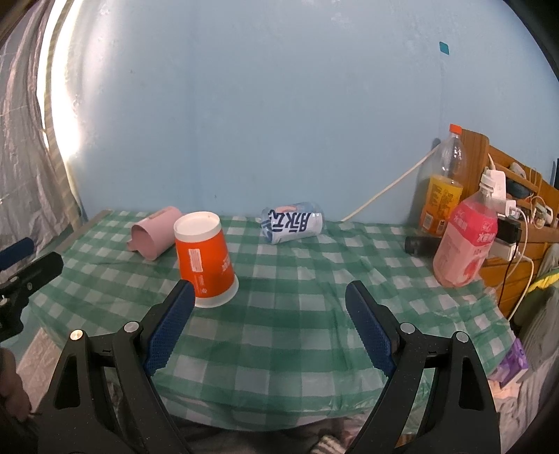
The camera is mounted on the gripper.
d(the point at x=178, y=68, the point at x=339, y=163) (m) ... 0.413
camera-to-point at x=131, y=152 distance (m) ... 0.446
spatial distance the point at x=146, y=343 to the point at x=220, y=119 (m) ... 0.436
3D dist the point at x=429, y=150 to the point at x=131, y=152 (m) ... 0.728
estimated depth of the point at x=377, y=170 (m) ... 0.419
